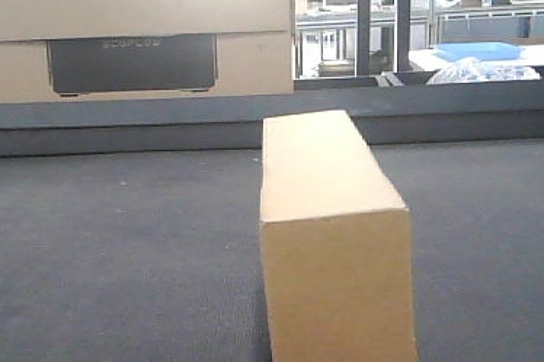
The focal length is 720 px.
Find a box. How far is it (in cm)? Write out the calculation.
Position in the image: (336, 236)
Edge pixels: (270, 321), (412, 314)
Apparent size = sqrt((412 - 270)**2 + (321 - 314)**2) = 142 px
Physical size ~ 5.1 cm
Depth = focal length * physical size / apparent size = 720 * 5.1 / 142 = 25.9 cm
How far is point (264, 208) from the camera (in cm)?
26.7
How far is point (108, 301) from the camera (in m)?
0.562
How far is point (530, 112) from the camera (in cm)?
100.0
